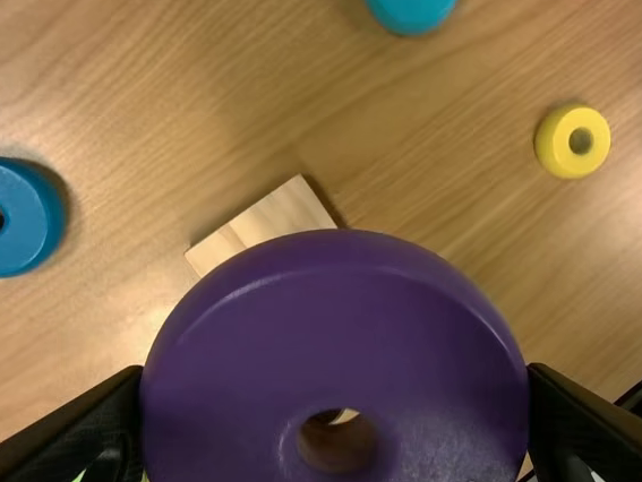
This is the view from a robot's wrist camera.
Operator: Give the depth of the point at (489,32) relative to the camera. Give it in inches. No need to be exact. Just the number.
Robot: 11
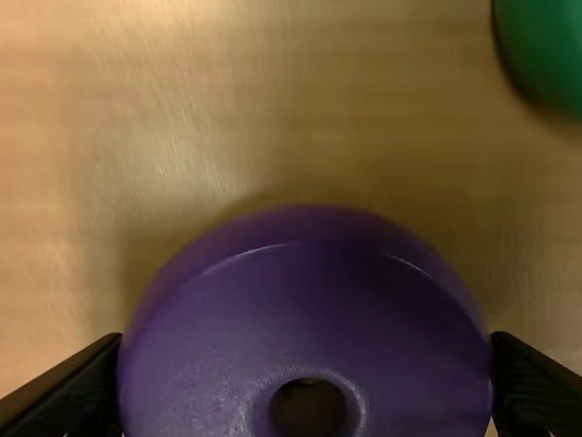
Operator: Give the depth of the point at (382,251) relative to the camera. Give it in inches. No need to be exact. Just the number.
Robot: 3
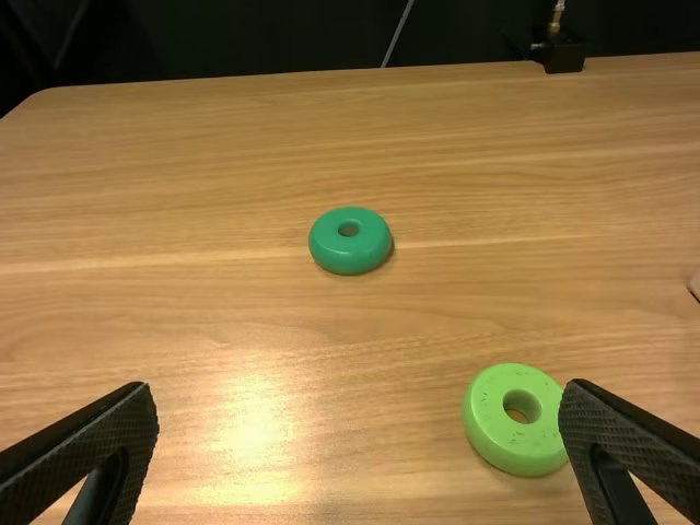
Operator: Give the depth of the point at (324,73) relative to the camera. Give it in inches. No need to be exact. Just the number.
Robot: 22
